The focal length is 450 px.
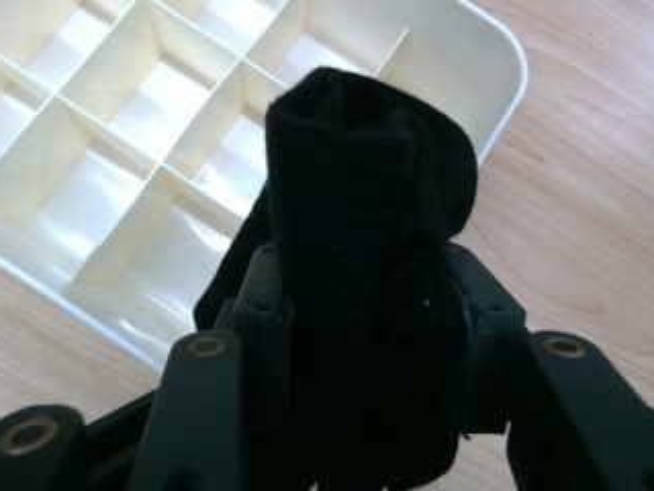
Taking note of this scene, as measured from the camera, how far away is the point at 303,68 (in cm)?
26.5

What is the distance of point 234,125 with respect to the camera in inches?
9.93

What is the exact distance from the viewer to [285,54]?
26.1 centimetres

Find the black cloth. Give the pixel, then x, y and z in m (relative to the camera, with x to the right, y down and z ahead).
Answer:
(364,193), at (0.006, -0.008, 0.070)

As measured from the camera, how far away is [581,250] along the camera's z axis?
0.265m

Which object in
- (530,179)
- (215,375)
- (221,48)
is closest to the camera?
(215,375)

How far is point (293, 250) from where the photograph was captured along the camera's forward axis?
0.076m

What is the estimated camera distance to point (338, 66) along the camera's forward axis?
0.267m

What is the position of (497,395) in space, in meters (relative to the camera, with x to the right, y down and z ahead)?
(0.029, 0.025, 0.075)

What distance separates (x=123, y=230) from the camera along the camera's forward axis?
0.655ft

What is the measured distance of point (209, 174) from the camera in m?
0.247

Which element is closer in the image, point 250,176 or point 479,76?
point 479,76

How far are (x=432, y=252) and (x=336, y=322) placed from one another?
0.021 meters

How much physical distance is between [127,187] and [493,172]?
210mm

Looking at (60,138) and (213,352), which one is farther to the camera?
(60,138)

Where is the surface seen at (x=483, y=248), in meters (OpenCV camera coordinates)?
(0.090, 0.002, 0.258)

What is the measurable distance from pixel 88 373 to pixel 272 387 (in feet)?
0.631

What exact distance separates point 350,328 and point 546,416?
0.032 m
